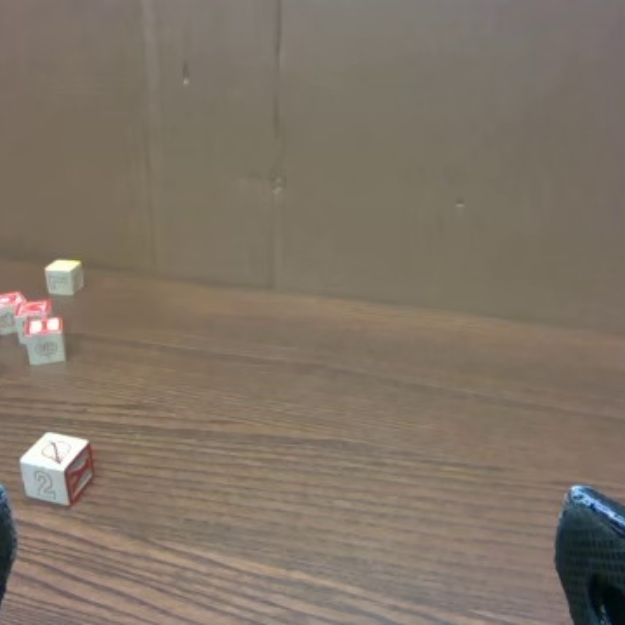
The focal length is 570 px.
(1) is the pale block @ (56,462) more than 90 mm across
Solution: no
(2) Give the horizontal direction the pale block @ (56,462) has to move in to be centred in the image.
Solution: right
